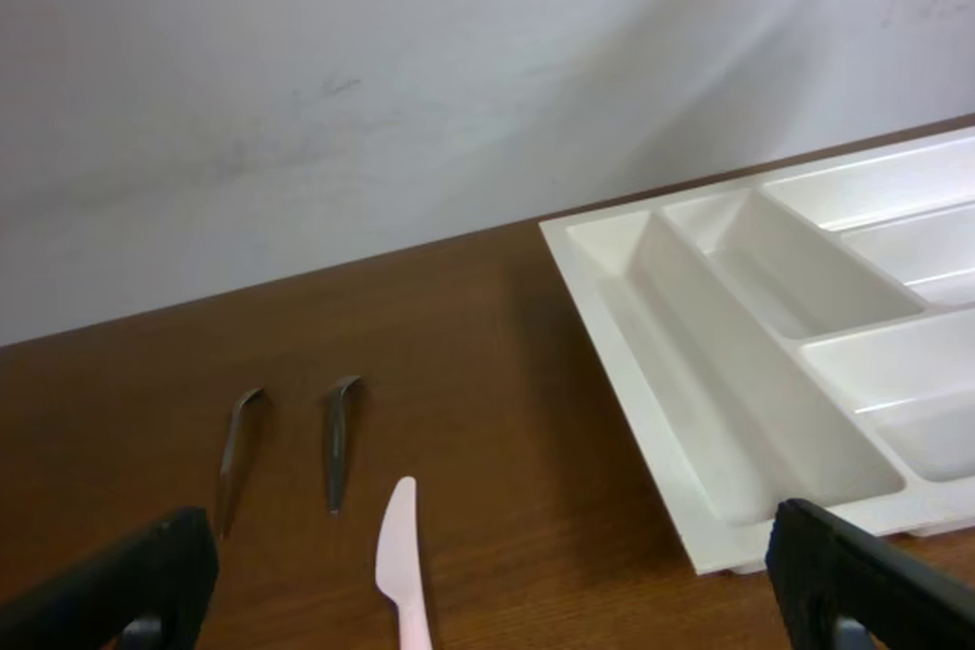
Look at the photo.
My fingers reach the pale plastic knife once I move 2.0 in to the left, 6.4 in down and 5.5 in forward.
